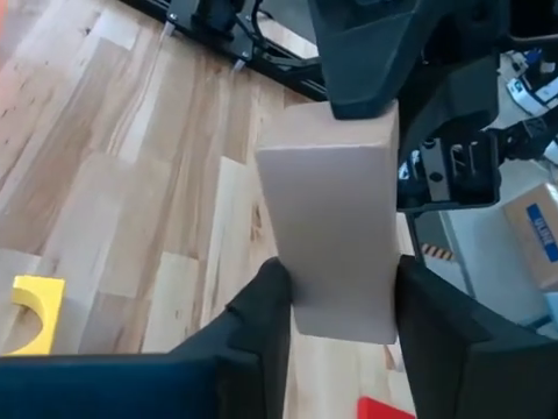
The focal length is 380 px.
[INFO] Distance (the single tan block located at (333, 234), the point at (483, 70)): 10.1 centimetres.
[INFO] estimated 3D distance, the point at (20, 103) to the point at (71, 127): 4.5 centimetres.
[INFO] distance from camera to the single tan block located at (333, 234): 9.0 centimetres.
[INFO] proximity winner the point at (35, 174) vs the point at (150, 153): The point at (35, 174).
